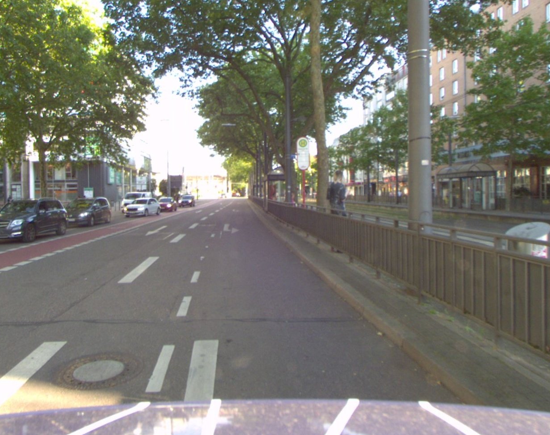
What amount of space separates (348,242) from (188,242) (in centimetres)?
729

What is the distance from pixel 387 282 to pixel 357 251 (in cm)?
129

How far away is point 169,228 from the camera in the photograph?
19.6 m

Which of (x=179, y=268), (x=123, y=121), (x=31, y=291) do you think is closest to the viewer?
(x=31, y=291)

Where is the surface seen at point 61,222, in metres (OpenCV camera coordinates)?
(-9.27, 0.25, 16.30)

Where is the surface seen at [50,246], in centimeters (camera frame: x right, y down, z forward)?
(-788, 103, 1317)

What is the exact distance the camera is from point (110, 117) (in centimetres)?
2739

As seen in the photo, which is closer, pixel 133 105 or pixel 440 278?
pixel 440 278

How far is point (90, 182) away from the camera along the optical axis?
5559 centimetres

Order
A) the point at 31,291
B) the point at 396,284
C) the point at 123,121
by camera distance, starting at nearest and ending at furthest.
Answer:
1. the point at 396,284
2. the point at 31,291
3. the point at 123,121

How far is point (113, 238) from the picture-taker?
1541 cm

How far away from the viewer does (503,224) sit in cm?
2201

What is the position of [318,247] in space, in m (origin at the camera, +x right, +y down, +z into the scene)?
(1.01, 0.76, 10.84)

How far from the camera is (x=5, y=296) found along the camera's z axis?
6626mm

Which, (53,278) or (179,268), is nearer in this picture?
(53,278)

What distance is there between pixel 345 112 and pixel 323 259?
3956 cm

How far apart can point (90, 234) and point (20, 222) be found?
422 cm

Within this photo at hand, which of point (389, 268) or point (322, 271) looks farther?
point (322, 271)

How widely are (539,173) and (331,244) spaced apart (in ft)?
135

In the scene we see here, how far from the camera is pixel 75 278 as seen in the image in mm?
8025

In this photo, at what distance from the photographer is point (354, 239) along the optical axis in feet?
25.0

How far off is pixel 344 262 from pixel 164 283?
3.75 meters

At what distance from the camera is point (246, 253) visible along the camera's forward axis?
11.3m
